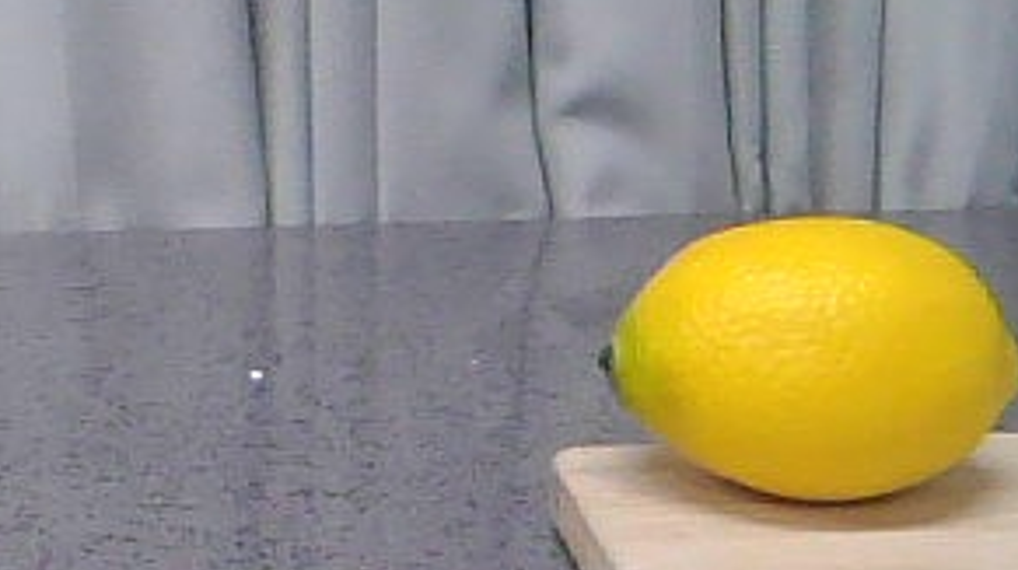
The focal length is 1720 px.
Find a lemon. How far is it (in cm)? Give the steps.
Position in the image: (823, 358)
Opposite edges: (815, 218), (815, 498)
Span in the image = 498 − 218 = 280 px
Physical span ≈ 6.2 cm
Distance = focal length × physical span ÷ span in the image = 1720 × 6.2 ÷ 280 = 38.1 cm
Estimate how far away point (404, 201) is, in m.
0.741
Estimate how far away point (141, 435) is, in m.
0.499
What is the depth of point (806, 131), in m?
0.743
